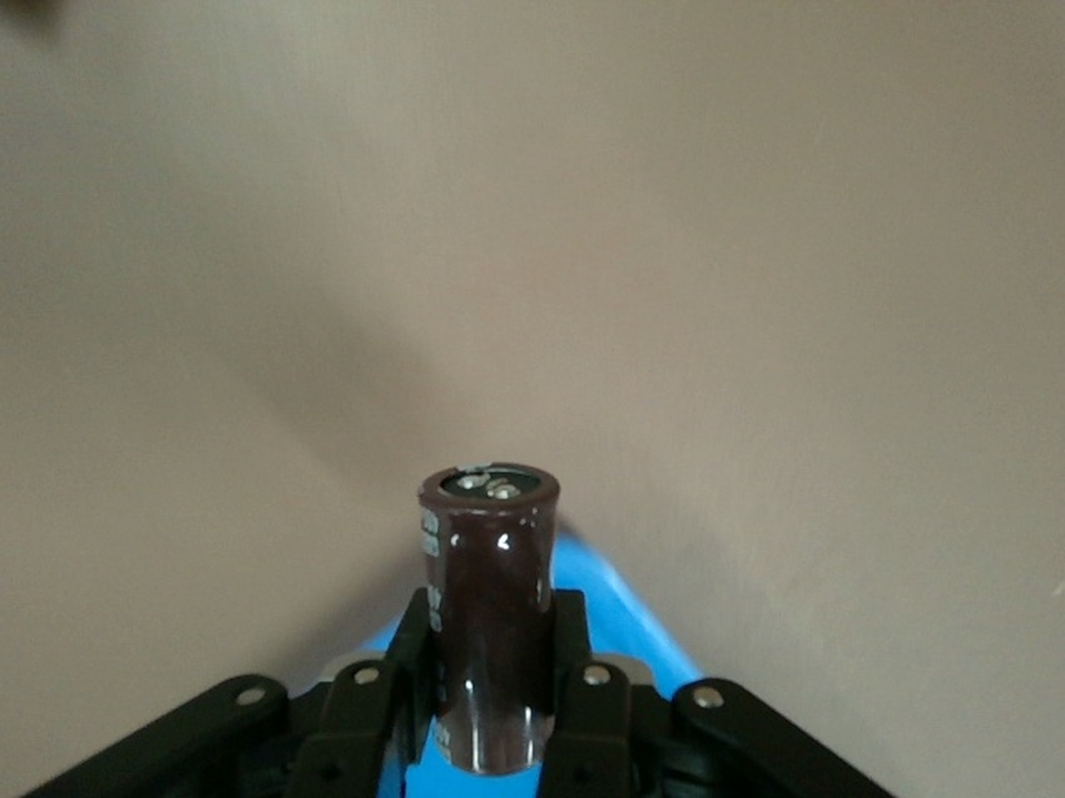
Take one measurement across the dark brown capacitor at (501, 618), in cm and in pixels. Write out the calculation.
Actual span ≈ 2.5 cm
Endpoints: (431, 618), (553, 618)
Span in pixels = 553 − 431 = 122 px
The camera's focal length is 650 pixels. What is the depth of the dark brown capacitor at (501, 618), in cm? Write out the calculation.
Distance from the camera = focal length × actual span / span in pixels = 650 × 2.5 / 122 = 13.3 cm
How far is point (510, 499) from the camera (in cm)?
12.6
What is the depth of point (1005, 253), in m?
0.27
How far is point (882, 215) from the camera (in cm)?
26.3
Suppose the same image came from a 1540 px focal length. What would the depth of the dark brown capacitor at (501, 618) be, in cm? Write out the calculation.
Distance from the camera = focal length × actual span / span in pixels = 1540 × 2.5 / 122 = 31.6 cm
